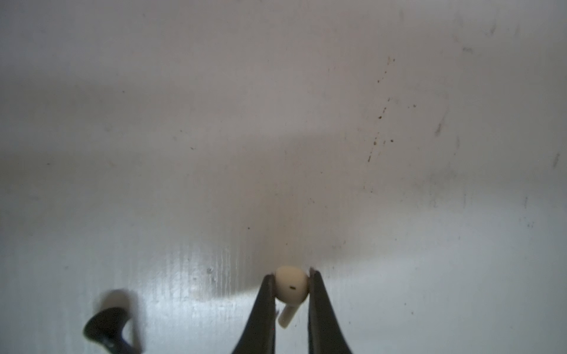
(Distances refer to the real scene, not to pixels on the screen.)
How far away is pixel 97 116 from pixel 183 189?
0.05 meters

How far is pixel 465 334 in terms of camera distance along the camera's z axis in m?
0.15

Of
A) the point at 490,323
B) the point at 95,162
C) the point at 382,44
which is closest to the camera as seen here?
the point at 95,162

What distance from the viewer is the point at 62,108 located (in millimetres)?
92

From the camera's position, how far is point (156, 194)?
0.10m

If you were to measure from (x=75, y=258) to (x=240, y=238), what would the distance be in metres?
0.08

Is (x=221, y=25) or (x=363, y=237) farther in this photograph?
(x=363, y=237)

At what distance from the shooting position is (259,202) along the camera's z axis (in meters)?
0.11

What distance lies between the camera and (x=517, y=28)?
149mm

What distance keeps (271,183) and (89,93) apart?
0.10 metres

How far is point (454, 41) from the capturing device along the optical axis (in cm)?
13.8

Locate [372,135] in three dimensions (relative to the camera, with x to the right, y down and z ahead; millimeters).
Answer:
(52, -21, 127)

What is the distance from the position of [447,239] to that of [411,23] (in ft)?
0.46

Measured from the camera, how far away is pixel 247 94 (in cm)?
10.9

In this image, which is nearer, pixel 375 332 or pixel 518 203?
pixel 375 332

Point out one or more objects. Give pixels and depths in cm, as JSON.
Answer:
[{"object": "white earbud", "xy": [291, 286], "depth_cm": 9.0}]

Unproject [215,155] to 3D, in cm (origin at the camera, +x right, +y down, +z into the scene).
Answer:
(-4.0, -0.8, 10.7)

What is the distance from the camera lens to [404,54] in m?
0.13
